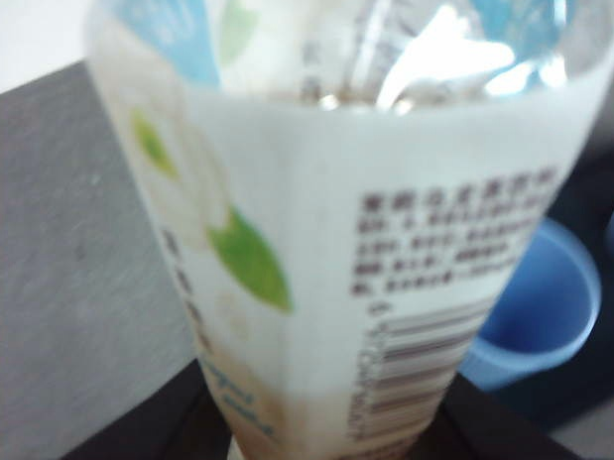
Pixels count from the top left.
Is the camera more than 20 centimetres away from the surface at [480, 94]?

Nope.

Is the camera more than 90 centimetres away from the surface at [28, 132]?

Nope.

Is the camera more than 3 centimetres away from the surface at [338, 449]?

Yep.

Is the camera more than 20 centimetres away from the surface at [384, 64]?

Nope.

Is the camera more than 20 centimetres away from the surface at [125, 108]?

Nope.

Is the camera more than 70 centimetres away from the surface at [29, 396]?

Nope.

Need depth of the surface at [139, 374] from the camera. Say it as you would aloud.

Thirty-seven centimetres.

